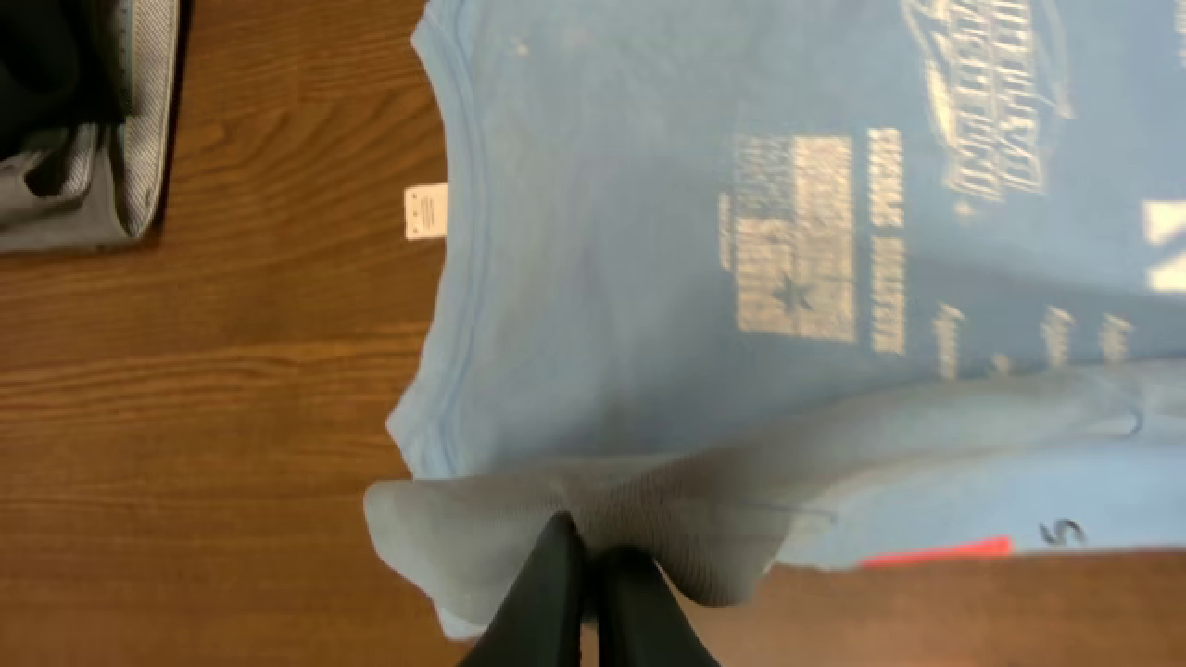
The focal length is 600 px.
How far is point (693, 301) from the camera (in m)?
0.270
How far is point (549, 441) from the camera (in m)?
0.277
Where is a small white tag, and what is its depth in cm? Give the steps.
Pixel: (427, 197)
Edges: (426, 186), (426, 238)
Size in pixels = 238 - 186 = 52 px
Real size ≈ 2.6 cm
Distance from the camera = focal length · real size / size in pixels = 600 · 2.6 / 52 = 30.0 cm
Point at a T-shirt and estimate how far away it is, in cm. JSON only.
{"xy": [808, 202], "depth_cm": 26.4}
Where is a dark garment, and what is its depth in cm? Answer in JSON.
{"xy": [60, 93], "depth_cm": 26.6}
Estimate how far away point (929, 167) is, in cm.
25.6
